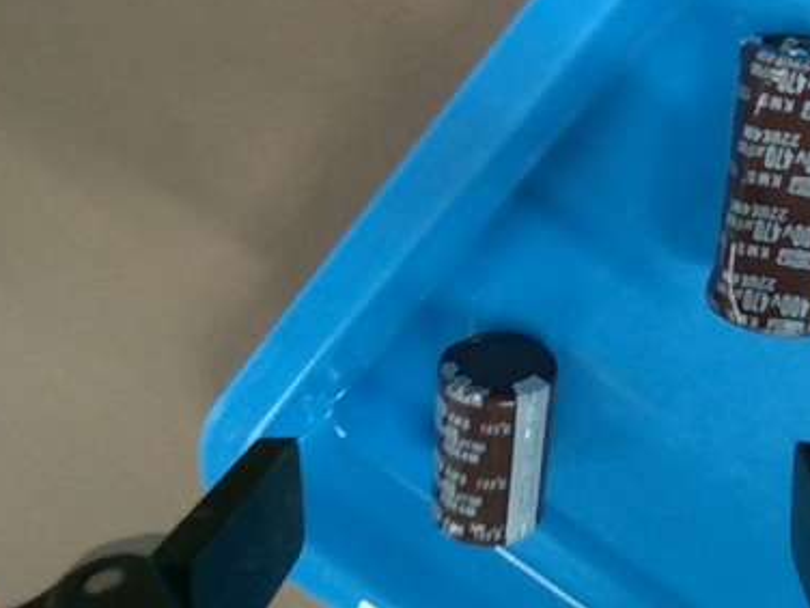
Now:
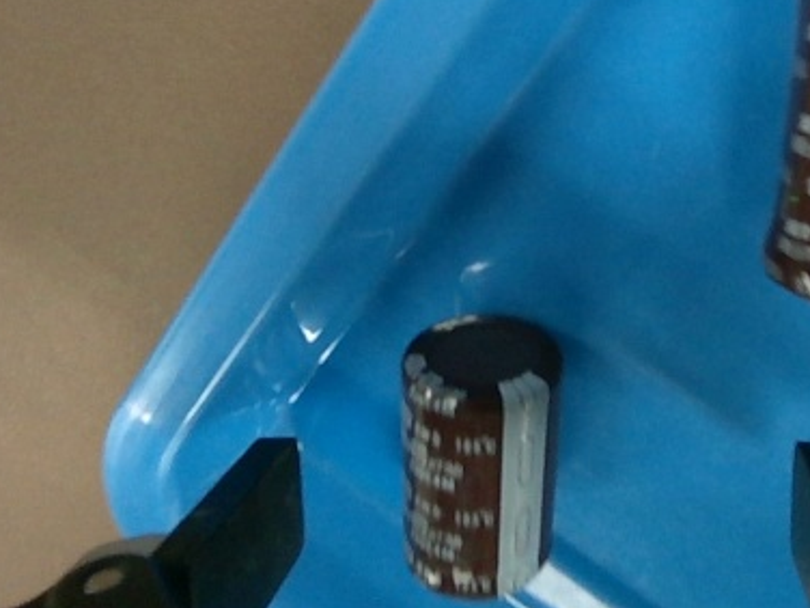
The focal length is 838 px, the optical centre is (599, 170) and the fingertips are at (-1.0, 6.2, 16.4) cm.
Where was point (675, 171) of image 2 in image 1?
[643, 229]
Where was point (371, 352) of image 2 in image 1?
[405, 360]
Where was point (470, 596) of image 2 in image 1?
[484, 543]
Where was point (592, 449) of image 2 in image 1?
[573, 434]
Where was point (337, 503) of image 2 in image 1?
[368, 478]
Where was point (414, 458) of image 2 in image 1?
[447, 439]
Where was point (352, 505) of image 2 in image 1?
[381, 479]
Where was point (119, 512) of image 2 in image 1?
[209, 478]
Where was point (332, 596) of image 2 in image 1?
[370, 546]
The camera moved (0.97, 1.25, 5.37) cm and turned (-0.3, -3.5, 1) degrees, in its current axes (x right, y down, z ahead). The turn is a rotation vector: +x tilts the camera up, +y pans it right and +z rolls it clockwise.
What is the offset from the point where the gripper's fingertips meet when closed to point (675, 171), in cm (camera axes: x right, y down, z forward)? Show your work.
In image 1: (643, 229)
Lens distortion: small
Without the rotation = (643, 229) rotated by (0.3, 3.5, -1) degrees = (696, 224)
Shift in y = 224 - 171 = 53 px
Pixels from centre = 224 - 170 = 54 px
Depth = (focal length · move down - pixels from centre · move ahead) / shift = (838 · 1.25 - 54 · 5.37) / 53 = (1047.5 - 289.98) / 53 = 757.52 / 53 = 14.3 cm
Right of the camera = (x - centre x) · depth / focal length = (675 - 599) · 14.3 / 838 = 1.3 cm
Down from the camera = (y - centre y) · depth / focal length = (171 - 170) · 14.3 / 838 = 0.0 cm
From the fingertips = (right, down, depth) - fingertips = (1.3, 0.0, 14.3) - (-1.0, 6.2, 16.4) = (2.3, -6.2, -2.1) cm
If I closed now, would that point be between the fingertips? no
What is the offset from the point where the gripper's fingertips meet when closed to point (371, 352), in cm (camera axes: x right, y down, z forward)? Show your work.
In image 1: (405, 360)
Lens distortion: small
Without the rotation = (405, 360) rotated by (0.3, 3.5, -1) degrees = (462, 356)
Shift in x = 462 - 371 = 91 px
Pixels from centre = 462 - 599 = -137 px
Depth = (focal length · move right - pixels from centre · move ahead) / shift = (838 · 0.97 - (-137) · 5.37) / 91 = (812.86 - (-735.69)) / 91 = 1548.55 / 91 = 17.0 cm
Right of the camera = (x - centre x) · depth / focal length = (371 - 599) · 17.0 / 838 = -4.6 cm
Down from the camera = (y - centre y) · depth / focal length = (352 - 170) · 17.0 / 838 = 3.7 cm
From the fingertips = (right, down, depth) - fingertips = (-4.6, 3.7, 17.0) - (-1.0, 6.2, 16.4) = (-3.6, -2.5, 0.6) cm
If I closed now, would that point be between the fingertips? no
